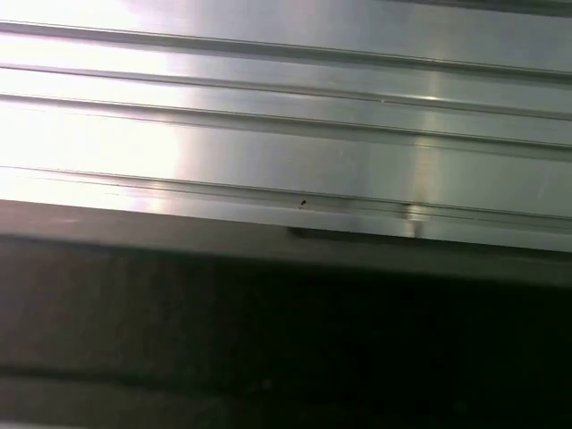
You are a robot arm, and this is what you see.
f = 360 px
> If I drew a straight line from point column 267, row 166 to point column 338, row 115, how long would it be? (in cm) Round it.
5 centimetres
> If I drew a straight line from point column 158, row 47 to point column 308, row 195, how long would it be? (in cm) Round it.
11 centimetres
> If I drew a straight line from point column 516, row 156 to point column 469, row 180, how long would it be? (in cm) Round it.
3 centimetres
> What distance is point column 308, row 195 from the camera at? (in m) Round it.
0.21 metres
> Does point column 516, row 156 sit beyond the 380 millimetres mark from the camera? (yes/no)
no
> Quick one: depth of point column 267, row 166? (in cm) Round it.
20 centimetres
